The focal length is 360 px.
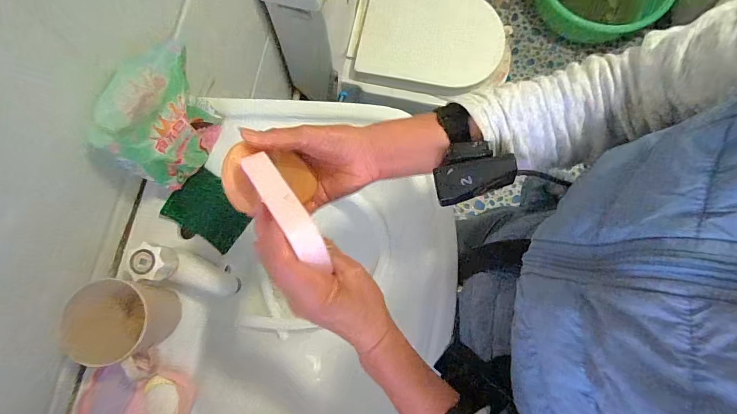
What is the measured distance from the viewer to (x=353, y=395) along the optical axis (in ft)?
1.809

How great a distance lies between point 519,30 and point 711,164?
1751mm

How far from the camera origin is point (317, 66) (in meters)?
1.111

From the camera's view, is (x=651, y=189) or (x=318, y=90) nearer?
(x=651, y=189)

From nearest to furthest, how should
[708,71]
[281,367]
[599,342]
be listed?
1. [599,342]
2. [708,71]
3. [281,367]

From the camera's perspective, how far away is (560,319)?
22.7 cm

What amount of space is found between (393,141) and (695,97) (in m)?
0.218

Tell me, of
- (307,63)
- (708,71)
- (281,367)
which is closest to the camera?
(708,71)

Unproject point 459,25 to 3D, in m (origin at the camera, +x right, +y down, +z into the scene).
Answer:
(0.285, -0.567, 1.127)

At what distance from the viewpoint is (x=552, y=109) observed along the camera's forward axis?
307 mm

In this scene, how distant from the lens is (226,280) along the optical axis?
474mm

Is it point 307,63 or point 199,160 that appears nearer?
point 199,160

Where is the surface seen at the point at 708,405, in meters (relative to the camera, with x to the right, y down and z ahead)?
(0.136, 0.080, 0.144)

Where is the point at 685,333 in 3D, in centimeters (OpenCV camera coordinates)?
(13.9, 5.6, 15.9)

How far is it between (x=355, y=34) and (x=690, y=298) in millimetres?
1130

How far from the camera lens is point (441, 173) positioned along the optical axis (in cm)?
31.3

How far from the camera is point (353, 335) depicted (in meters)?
0.300

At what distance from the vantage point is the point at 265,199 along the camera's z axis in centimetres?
27.8

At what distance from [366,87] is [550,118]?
840mm

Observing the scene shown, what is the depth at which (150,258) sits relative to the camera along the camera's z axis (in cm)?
43.3

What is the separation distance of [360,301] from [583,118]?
244 millimetres

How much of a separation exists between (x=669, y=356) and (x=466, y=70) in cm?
107.9

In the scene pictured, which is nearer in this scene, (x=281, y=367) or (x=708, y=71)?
(x=708, y=71)
